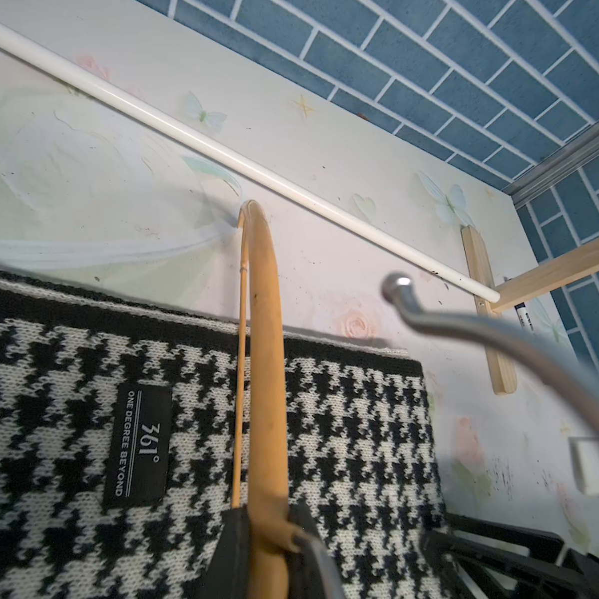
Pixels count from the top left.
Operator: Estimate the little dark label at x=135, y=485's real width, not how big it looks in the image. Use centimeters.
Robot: It measures about 2.8 centimeters.
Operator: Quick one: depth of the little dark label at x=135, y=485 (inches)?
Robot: The depth is 6.5 inches.
